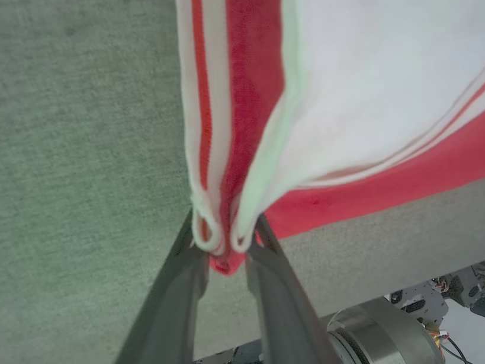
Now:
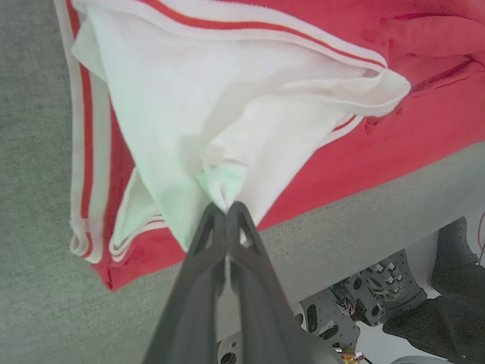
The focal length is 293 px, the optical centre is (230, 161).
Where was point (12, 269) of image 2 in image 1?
[95, 231]
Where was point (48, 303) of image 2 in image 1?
[138, 272]
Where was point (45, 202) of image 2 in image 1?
[135, 147]
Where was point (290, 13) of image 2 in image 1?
out of view
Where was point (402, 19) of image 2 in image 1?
out of view
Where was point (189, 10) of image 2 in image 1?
out of view
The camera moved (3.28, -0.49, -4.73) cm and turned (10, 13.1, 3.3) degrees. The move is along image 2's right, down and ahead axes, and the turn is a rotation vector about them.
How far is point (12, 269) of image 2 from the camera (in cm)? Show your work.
Match in image 1: (95, 231)
Lens distortion: too large to triangulate
Depth ≈ 13.2 cm
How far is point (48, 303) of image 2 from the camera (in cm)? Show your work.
Match in image 1: (138, 272)
Lens distortion: small
With the camera's turn undone = (138, 272) rotated by (-10, -13.1, -3.3) degrees = (53, 361)
Parallax in y = 361 − 303 = 58 px
Pixels from centre = 361 − 161 = 200 px
Depth = (focal length × move down − pixels from centre × move ahead) / parallax = (293 × (-0.49) − 200 × (-4.73)) / 58 = (-143.57 − (-946)) / 58 = 802.43 / 58 = 13.8 cm
